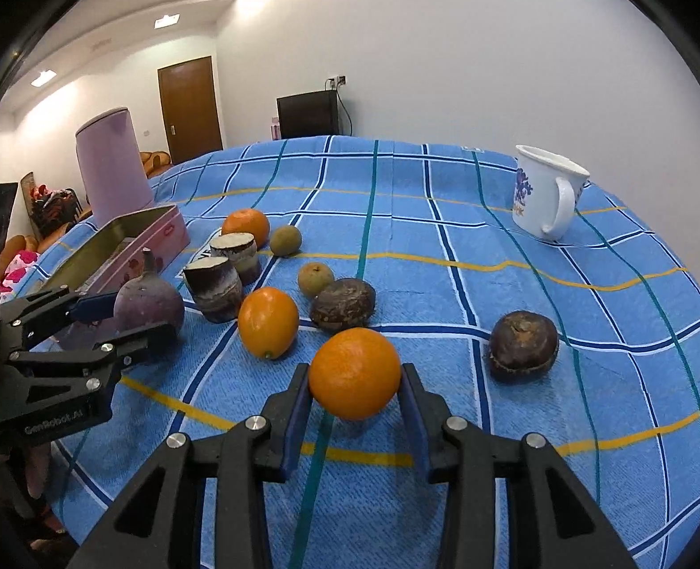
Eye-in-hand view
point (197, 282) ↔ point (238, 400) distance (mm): 81
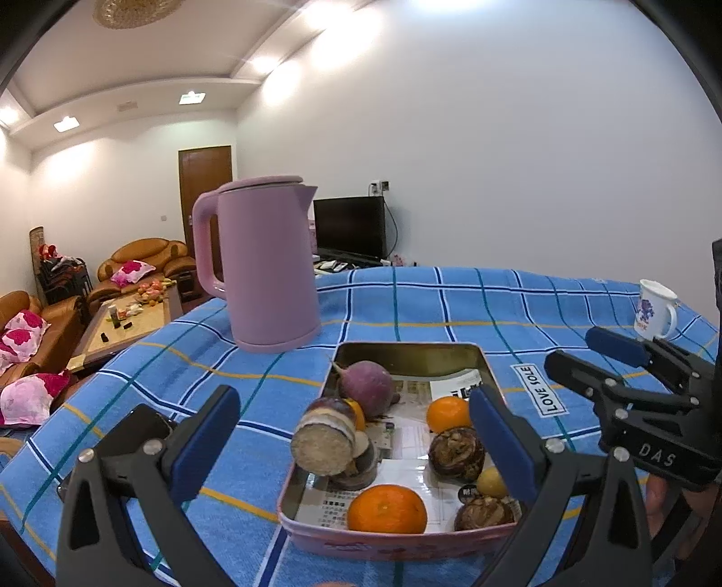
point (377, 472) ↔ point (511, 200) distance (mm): 1521
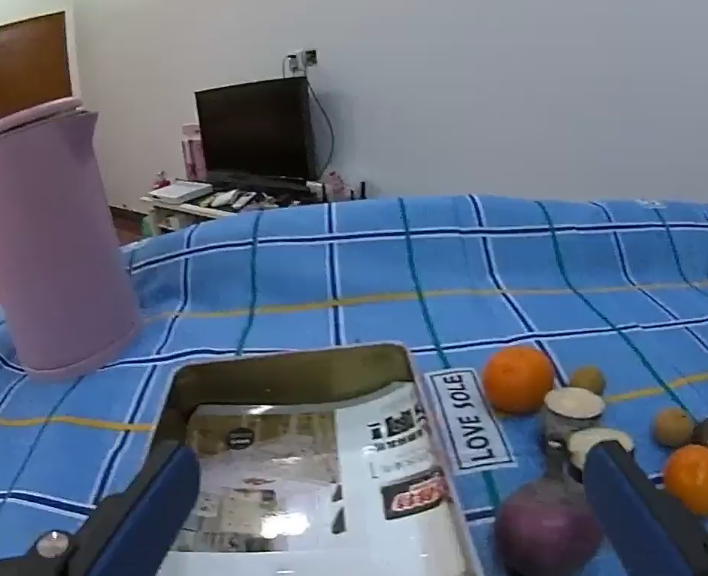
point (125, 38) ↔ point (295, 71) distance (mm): 1876
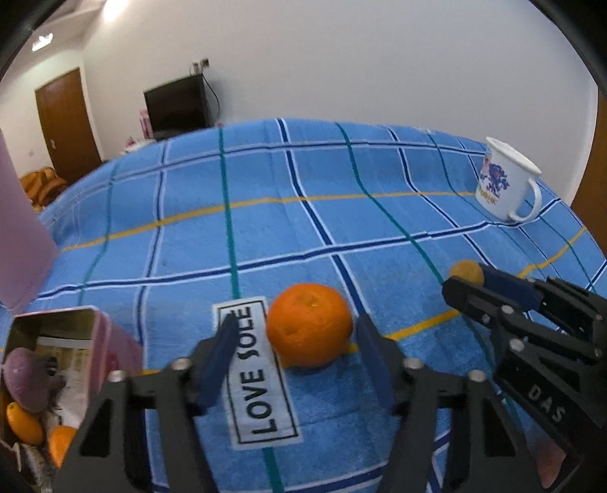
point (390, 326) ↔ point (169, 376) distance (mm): 128
